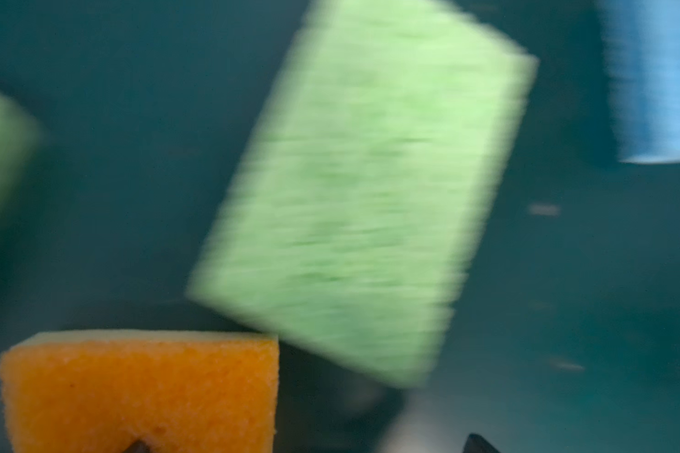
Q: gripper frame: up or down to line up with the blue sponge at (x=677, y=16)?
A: It's up.
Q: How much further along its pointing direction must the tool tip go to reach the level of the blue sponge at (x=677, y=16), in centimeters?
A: Close to 8.9 cm.
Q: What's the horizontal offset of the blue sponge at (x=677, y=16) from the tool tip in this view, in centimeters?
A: Maybe 14.7 cm right.
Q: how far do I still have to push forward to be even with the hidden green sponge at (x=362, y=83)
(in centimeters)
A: Approx. 4.5 cm.
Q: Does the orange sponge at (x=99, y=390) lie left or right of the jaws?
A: Left, as far as I can tell.
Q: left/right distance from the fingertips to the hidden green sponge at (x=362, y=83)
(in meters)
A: 0.017 m right, roughly.
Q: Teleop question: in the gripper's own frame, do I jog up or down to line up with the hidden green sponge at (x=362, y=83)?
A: It's up.
